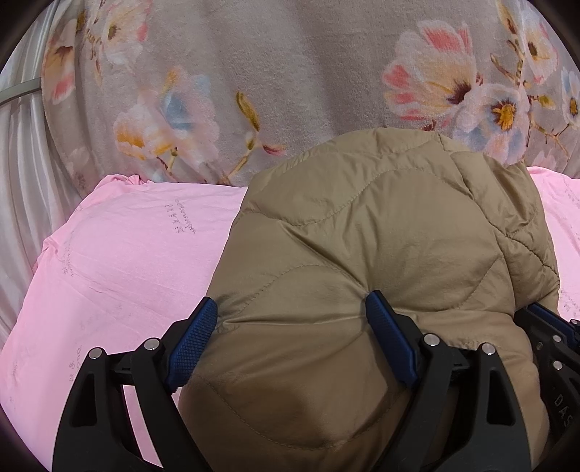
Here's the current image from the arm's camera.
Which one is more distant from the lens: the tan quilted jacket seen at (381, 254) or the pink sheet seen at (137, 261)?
I'd go with the pink sheet.
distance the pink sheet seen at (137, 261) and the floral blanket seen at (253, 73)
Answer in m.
They're about 0.305 metres apart.
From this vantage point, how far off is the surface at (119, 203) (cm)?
Depth: 31.9 centimetres.
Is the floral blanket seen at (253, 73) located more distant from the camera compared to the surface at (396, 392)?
Yes
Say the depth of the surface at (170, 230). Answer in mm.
Around 277 millimetres.
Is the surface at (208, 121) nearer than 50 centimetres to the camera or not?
Yes
